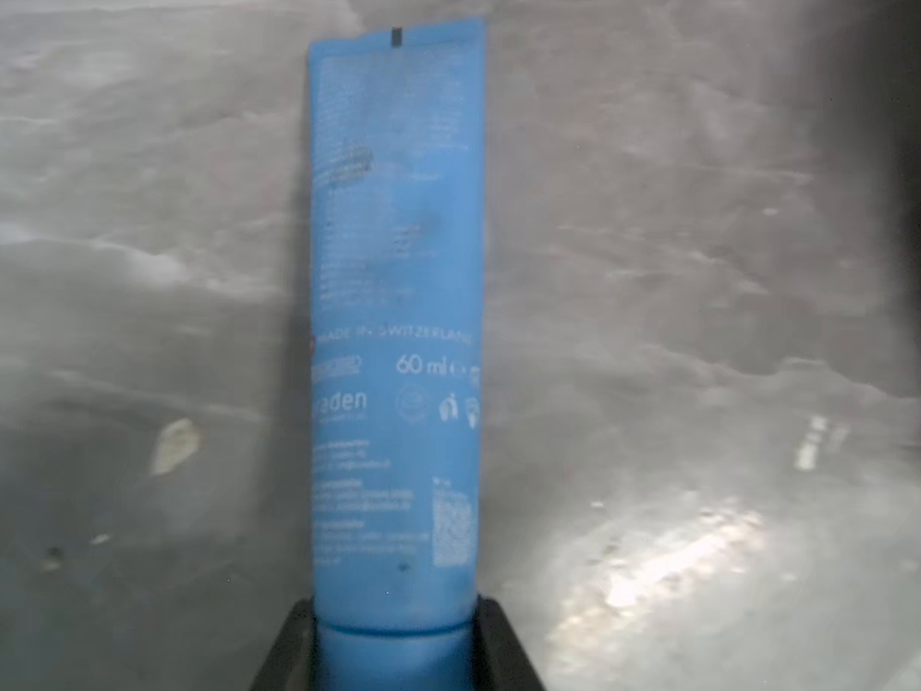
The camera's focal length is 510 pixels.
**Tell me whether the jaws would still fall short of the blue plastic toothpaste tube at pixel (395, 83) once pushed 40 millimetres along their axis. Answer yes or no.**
yes

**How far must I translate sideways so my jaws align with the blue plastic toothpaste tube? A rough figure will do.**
Around 3 millimetres to the left.

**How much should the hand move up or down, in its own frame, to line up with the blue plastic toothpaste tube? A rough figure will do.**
Around 84 millimetres up, I think.

